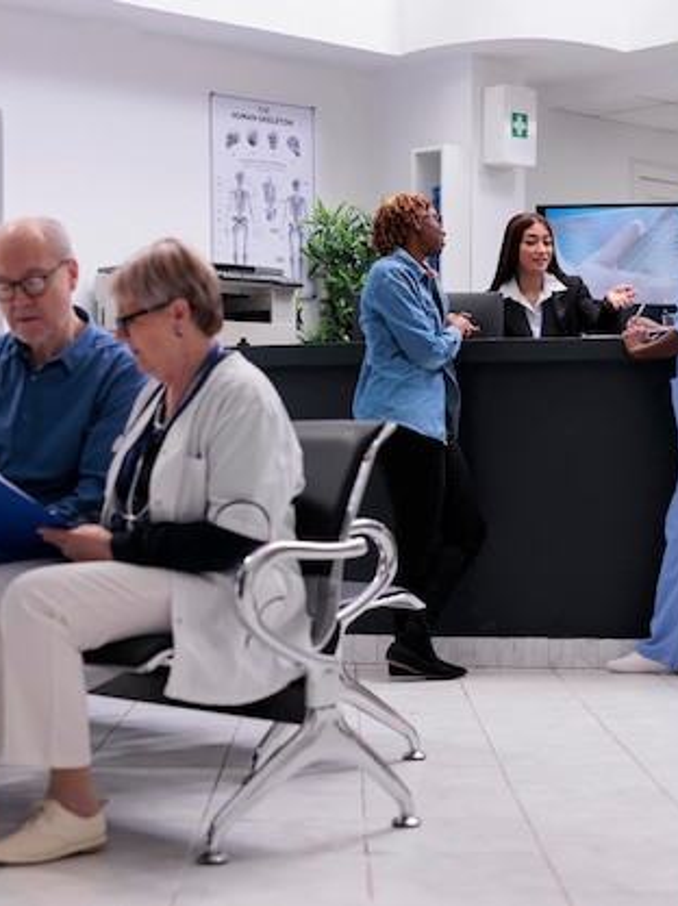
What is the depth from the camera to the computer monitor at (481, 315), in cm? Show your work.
Edge pixels: (449, 310), (503, 310)
Physical span parallel to the image plane ≈ 18.6 cm
Span in pixels = 503 - 449 = 54 px
Focal length ≈ 1630 px
Distance from the camera = focal length × physical span / span in pixels = 1630 × 18.6 / 54 = 561.4 cm
